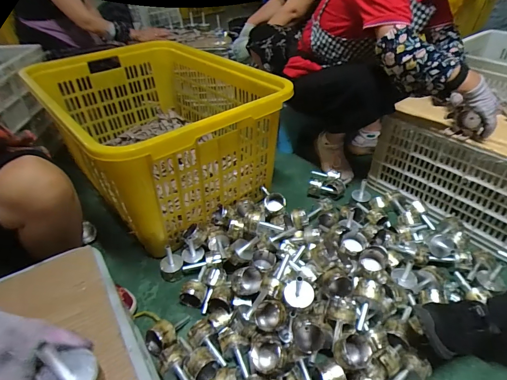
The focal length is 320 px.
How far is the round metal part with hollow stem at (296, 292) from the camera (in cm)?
66.3
